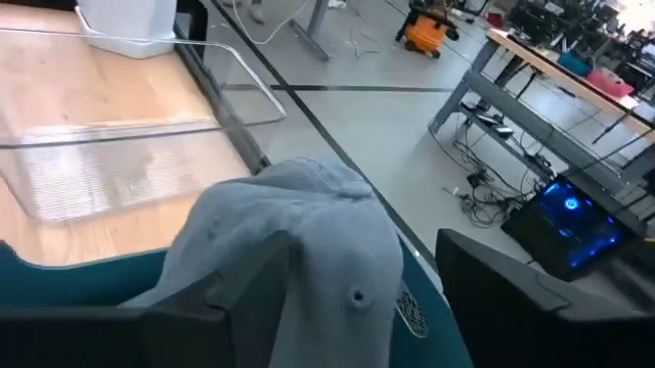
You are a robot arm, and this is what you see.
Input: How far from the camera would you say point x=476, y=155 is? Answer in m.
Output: 2.476 m.
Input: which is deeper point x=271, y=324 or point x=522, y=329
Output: Point x=271, y=324.
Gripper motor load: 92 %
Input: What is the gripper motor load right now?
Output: The gripper motor load is 92 %.
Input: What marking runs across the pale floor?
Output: Dark straight lines
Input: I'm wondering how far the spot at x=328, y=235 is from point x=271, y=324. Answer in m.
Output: 0.032 m.
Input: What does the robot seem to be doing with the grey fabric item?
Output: Picking up or placing it
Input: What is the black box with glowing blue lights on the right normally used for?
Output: Computing, as a desktop PC
